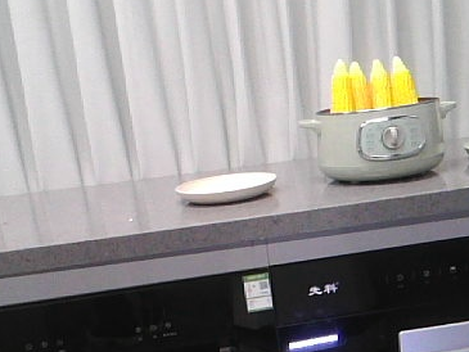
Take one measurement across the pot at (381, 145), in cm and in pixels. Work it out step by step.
True size ≈ 13.0 cm
Opposite edges: (377, 110), (385, 178)
Apparent size = sqrt((385 - 377)^2 + (178 - 110)^2) = 68 px
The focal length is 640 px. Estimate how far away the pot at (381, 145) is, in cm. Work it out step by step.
Distance = focal length * true size / apparent size = 640 * 13.0 / 68 = 122.4 cm
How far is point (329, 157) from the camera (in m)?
1.283
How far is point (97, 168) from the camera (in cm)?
170.5
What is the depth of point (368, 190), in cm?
118.2
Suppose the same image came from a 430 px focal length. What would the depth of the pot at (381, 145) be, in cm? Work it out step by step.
Distance = focal length * true size / apparent size = 430 * 13.0 / 68 = 82.2 cm
